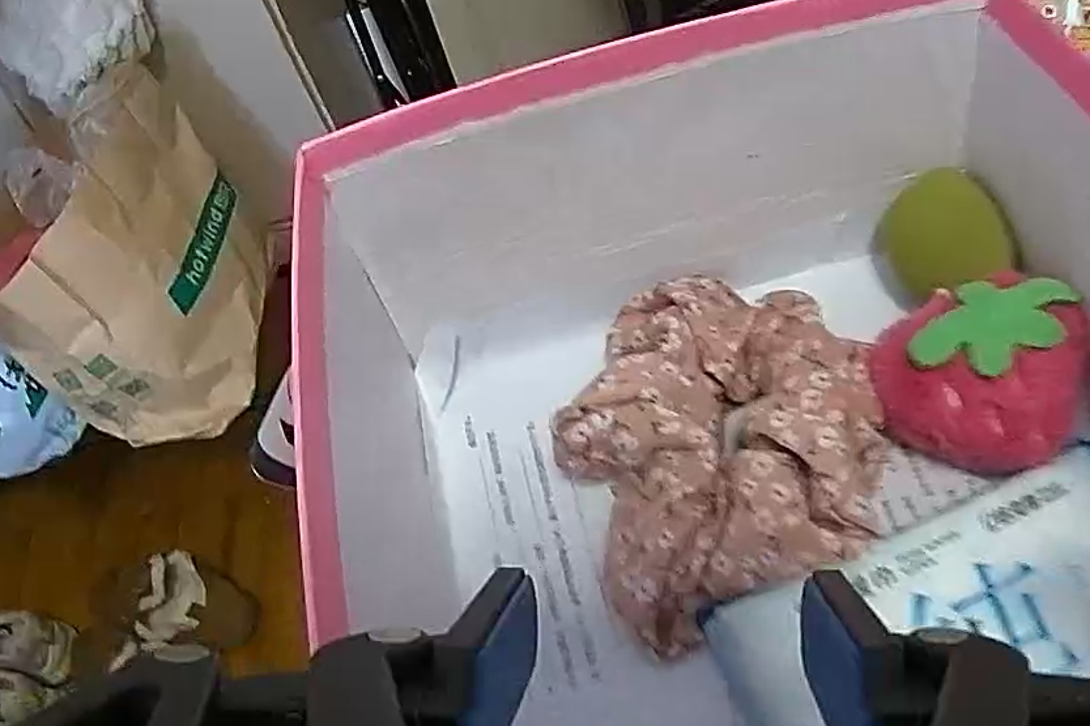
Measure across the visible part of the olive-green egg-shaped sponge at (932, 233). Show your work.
True span ≈ 4.2 cm
Opposite edges: (878, 254), (1000, 209)
Span in pixels = √((1000 − 878)² + (254 − 209)²) = 130 px
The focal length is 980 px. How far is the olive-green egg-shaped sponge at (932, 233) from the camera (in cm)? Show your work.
Distance = focal length × true span / span in pixels = 980 × 4.2 / 130 = 31.7 cm
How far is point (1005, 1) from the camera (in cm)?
25.1
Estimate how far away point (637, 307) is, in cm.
30.7
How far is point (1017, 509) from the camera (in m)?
0.252
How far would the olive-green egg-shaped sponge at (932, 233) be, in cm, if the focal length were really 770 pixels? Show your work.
Distance = focal length × true span / span in pixels = 770 × 4.2 / 130 = 24.9 cm
